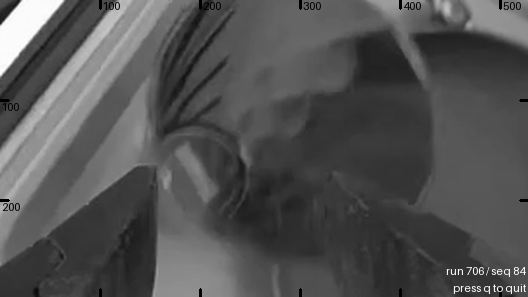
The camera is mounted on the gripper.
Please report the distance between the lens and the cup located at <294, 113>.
19.3 cm.

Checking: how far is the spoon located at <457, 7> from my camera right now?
38.1 cm.

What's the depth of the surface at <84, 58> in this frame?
30.7 cm.

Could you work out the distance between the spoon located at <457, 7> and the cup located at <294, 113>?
23.5 cm.

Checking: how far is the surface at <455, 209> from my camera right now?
35.9 cm.

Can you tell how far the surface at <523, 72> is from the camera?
38.4 cm.

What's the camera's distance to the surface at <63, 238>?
7.3 cm.

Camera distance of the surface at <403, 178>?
18.1 cm.

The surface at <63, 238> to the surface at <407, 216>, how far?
4.9 cm.

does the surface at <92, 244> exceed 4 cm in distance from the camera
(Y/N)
Y.

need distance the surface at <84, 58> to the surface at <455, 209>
23.8 cm.

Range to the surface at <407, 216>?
8.7 cm.

